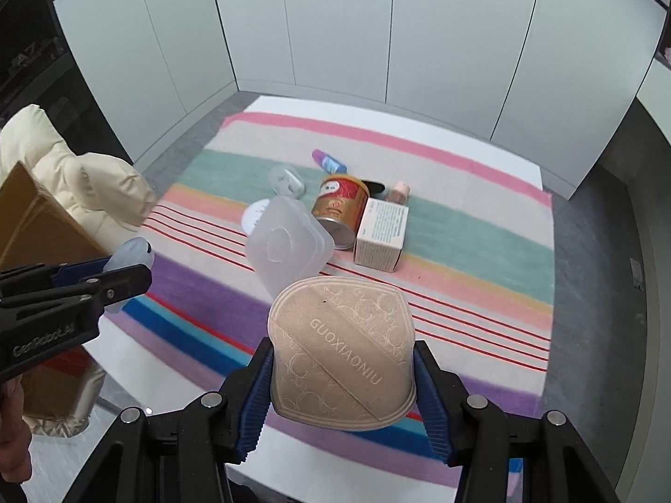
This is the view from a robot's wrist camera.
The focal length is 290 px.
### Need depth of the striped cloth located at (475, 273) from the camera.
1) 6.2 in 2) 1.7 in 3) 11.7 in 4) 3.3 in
3)

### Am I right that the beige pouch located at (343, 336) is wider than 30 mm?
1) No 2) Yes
2)

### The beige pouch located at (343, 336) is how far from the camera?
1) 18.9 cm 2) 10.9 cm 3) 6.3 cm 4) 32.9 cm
2)

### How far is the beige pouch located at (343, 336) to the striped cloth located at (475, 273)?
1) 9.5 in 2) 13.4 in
1)

